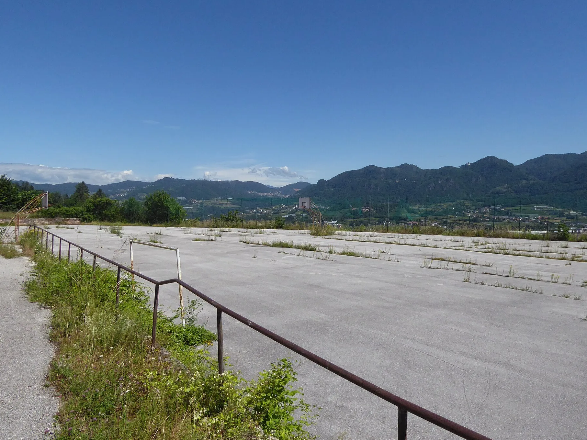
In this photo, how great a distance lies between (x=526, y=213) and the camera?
3206cm

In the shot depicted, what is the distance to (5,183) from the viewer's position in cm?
5217

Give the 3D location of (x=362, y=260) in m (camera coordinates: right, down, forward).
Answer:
(2.58, 1.53, 14.23)

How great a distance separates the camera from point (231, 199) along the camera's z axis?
4952 cm

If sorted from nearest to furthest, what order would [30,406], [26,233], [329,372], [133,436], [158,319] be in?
[133,436]
[30,406]
[329,372]
[158,319]
[26,233]

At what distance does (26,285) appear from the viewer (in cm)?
918

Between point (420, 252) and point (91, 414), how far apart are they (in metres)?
15.9

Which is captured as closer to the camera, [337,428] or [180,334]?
[337,428]

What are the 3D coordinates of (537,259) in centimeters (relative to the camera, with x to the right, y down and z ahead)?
(974, 158, 1499)

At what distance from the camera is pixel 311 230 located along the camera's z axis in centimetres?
3259

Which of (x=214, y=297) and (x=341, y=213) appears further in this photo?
(x=341, y=213)

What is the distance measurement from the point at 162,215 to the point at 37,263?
122 feet

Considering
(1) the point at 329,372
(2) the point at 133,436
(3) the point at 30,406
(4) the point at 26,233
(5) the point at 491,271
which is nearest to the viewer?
(2) the point at 133,436

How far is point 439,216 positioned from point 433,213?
1609mm

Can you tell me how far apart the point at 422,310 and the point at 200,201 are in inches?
2373

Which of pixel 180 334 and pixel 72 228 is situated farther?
pixel 72 228

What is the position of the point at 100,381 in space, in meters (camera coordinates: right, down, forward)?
(-1.96, 1.65, 3.93)

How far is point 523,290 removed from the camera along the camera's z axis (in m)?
9.08

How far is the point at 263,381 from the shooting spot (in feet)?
11.4

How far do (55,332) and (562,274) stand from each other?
13.0 meters

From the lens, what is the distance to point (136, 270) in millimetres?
11932

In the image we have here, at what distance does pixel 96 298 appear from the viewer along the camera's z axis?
684 centimetres

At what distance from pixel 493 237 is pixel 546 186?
165 ft
